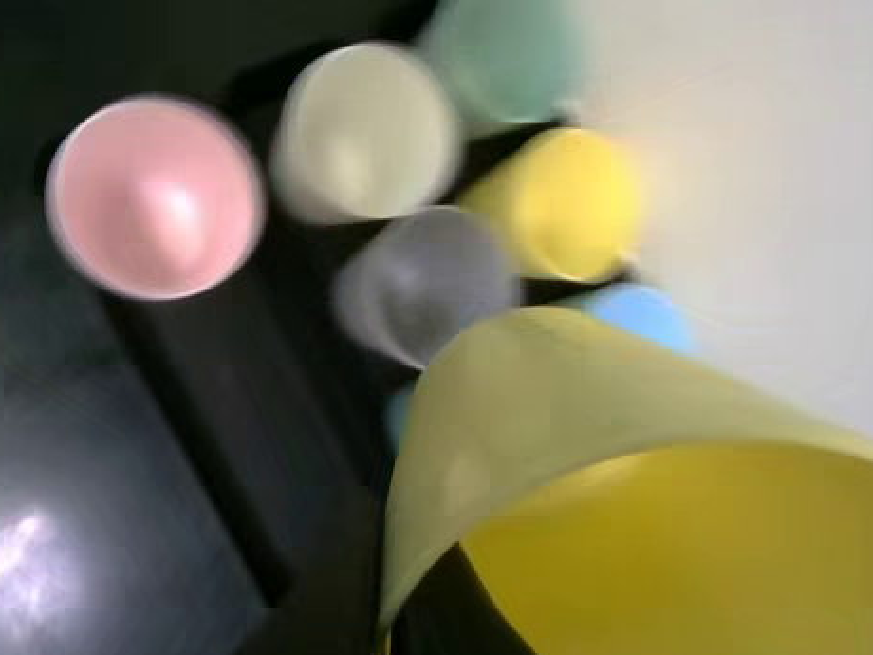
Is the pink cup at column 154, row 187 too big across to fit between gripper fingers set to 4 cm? yes
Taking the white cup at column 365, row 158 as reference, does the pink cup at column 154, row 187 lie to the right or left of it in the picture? left
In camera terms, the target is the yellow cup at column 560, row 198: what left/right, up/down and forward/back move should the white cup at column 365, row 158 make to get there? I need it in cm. 10 right; 1 down; 5 forward
